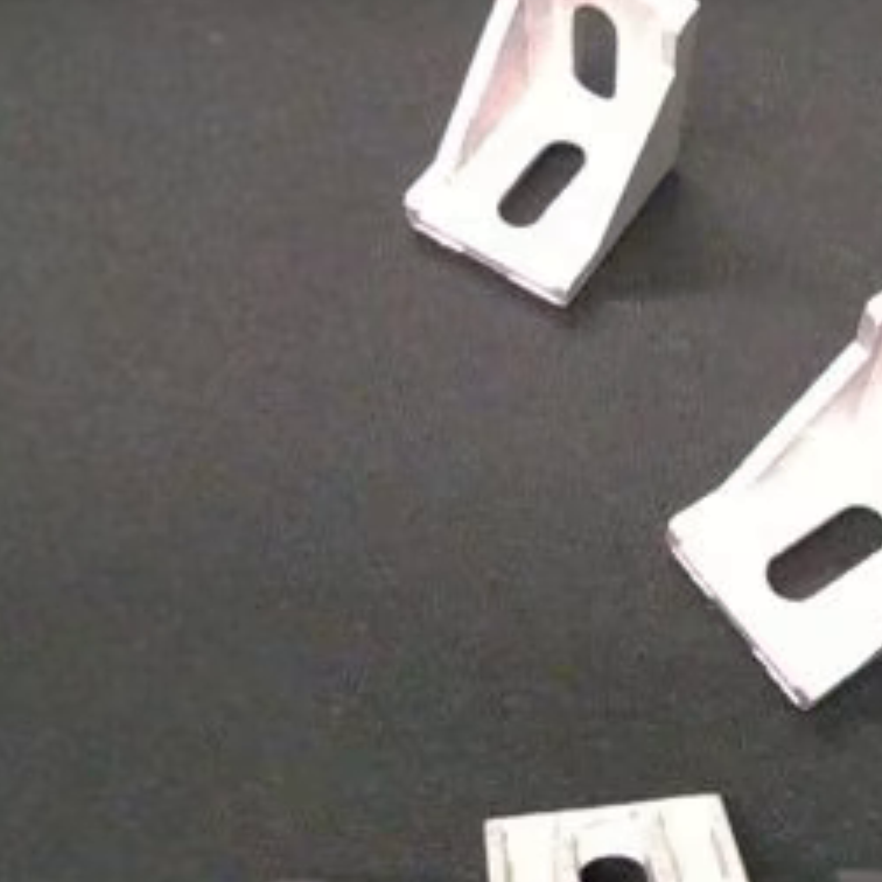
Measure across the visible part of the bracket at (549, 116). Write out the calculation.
True size ~ 4.0 cm
Opposite edges: (463, 84), (673, 163)
Size in the image = sqrt((673 - 463)**2 + (163 - 84)**2) = 224 px
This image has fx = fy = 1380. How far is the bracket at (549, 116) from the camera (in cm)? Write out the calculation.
Distance from the camera = focal length * true size / size in the image = 1380 * 4.0 / 224 = 24.6 cm
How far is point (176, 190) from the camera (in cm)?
26.3
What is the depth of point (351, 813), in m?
0.207
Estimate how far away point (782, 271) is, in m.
0.247
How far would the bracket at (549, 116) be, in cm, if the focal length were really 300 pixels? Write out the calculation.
Distance from the camera = focal length * true size / size in the image = 300 * 4.0 / 224 = 5.4 cm
